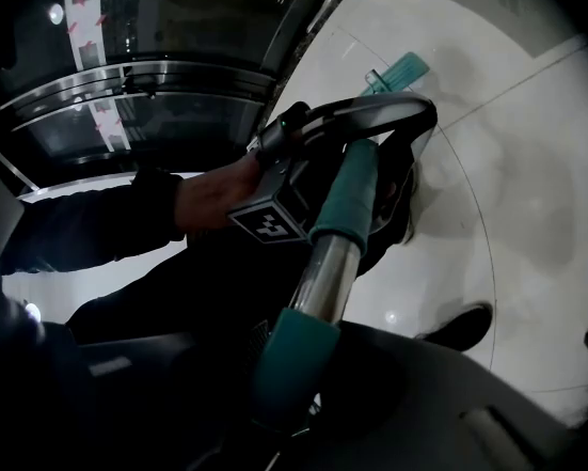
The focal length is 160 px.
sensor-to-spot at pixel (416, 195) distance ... 42.6 centimeters.
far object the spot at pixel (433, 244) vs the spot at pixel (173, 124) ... The spot at pixel (173, 124).
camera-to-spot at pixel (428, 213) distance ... 40.4 centimeters.
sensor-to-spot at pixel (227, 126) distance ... 132.2 centimeters.
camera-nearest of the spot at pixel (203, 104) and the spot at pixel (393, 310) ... The spot at pixel (393, 310).
